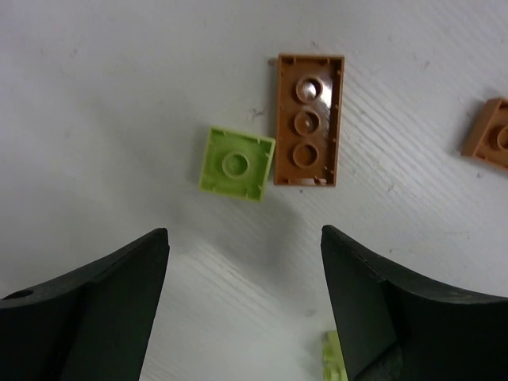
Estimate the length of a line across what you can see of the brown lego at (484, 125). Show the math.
Real span ~ 2.9 cm
Endpoints: (484, 105), (484, 161)
Apparent span = 161 - 105 = 56 px
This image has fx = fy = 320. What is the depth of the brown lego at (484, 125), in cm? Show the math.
Depth = focal length * real span / apparent span = 320 * 2.9 / 56 = 16.6 cm
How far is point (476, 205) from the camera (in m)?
0.18
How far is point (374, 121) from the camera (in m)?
0.17
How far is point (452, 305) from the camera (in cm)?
4.9
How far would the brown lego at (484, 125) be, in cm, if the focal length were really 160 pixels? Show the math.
Depth = focal length * real span / apparent span = 160 * 2.9 / 56 = 8.3 cm
